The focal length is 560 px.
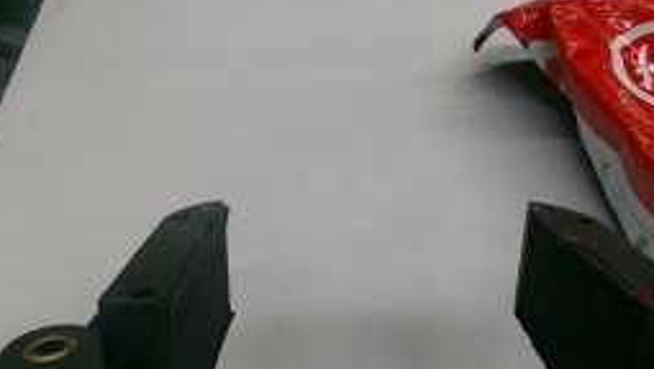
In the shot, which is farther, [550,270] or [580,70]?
[580,70]

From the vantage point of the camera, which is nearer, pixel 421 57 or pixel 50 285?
pixel 50 285

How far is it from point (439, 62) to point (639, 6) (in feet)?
0.208

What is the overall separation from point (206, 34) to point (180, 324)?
158 mm

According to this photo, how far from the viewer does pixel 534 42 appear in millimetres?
154

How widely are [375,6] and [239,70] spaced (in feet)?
0.210

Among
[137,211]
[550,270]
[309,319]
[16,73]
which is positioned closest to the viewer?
[550,270]

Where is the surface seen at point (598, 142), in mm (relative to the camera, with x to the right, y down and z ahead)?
(66, -10, 137)

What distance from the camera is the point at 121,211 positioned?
149mm

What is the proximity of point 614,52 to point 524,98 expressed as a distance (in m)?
0.040

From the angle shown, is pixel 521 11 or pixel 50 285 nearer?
pixel 50 285

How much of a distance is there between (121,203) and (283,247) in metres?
0.047

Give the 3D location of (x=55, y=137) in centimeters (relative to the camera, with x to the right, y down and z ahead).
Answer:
(-8.3, -1.4, 17.0)

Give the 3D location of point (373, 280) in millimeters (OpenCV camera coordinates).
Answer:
(11, 23, 134)

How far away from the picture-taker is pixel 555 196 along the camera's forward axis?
15.3cm

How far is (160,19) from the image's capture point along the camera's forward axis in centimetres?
21.5

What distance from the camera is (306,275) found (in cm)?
13.5

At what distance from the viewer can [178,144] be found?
16.7 cm

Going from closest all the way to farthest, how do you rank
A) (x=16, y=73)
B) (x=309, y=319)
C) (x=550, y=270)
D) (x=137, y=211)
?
1. (x=550, y=270)
2. (x=309, y=319)
3. (x=137, y=211)
4. (x=16, y=73)

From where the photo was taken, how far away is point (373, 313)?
0.419ft

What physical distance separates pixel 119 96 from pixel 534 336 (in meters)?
0.148

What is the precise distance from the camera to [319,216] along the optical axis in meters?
0.148

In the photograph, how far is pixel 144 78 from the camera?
19.0 cm
